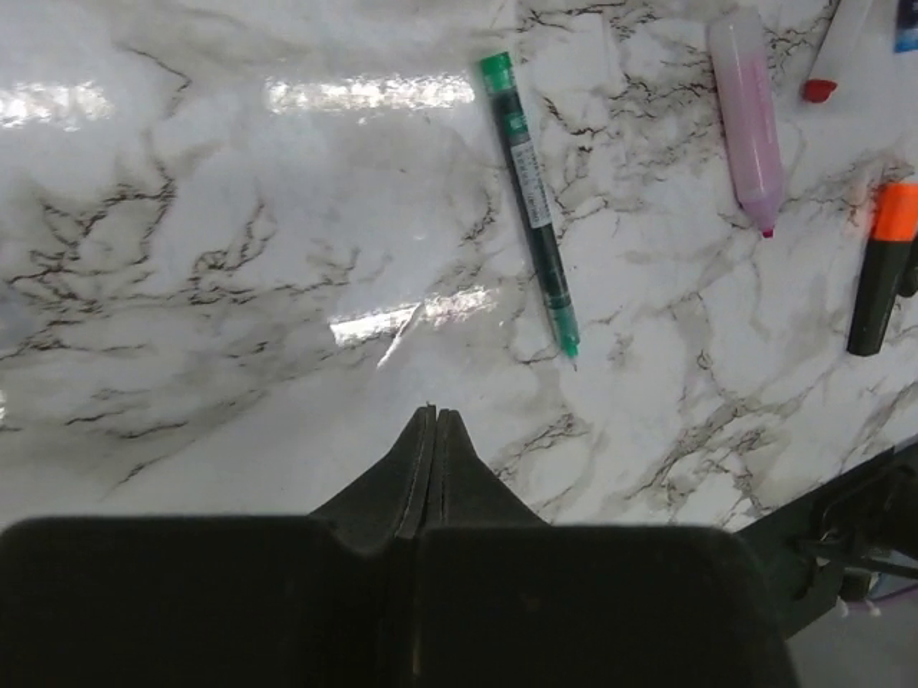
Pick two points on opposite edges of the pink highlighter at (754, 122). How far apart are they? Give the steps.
Real size ≈ 2.2 cm
Opposite edges: (724, 126), (774, 120)
Size in pixels = √((774 − 724)² + (126 − 120)²) = 50 px
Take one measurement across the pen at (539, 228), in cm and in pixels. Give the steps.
Real size ≈ 11.7 cm
Opposite edges: (493, 56), (574, 357)
Size in pixels = √((574 − 493)² + (357 − 56)²) = 312 px
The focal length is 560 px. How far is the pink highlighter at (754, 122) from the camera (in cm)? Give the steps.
Distance = focal length × real size / size in pixels = 560 × 2.2 / 50 = 24.6 cm
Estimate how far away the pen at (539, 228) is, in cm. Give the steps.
Distance = focal length × real size / size in pixels = 560 × 11.7 / 312 = 21.0 cm
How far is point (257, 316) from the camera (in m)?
0.170
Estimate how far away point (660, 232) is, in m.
0.247
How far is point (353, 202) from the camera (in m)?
0.176
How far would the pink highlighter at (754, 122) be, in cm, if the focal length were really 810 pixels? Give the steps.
Distance = focal length × real size / size in pixels = 810 × 2.2 / 50 = 35.6 cm
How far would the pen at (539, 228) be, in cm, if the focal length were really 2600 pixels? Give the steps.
Distance = focal length × real size / size in pixels = 2600 × 11.7 / 312 = 97.5 cm
